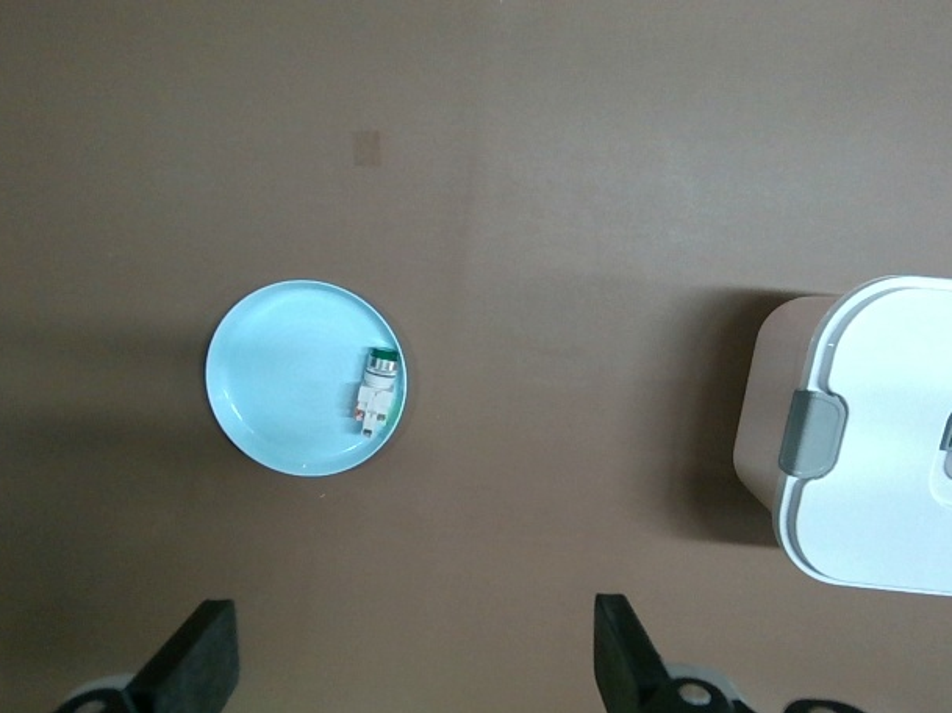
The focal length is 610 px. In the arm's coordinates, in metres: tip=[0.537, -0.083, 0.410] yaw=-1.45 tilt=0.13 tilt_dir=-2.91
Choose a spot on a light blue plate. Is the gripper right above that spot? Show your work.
Light blue plate: at (289, 347)
Going straight down, the gripper lands at: (439, 352)
Offset right in the image ≈ -0.140 m
Offset up in the image ≈ 0.008 m
Image right, in the arm's axes = (cos(yaw), sin(yaw)) = (cos(-1.45), sin(-1.45)) = (0.121, -0.993)
Image up, in the arm's axes = (-sin(yaw), cos(yaw)) = (0.993, 0.121)
Move = offset right * image right + offset up * image up = -0.140 * (0.121, -0.993) + 0.008 * (0.993, 0.121) = (-0.009, 0.140) m
Goal = tip + move = (0.537, -0.083) + (-0.009, 0.140) = (0.528, 0.057) m
Length of the move = sqrt((-0.009)^2 + 0.140^2) = 0.140 m
Lined up (within 0.02 m)? 0.140 >= 0.02, so no
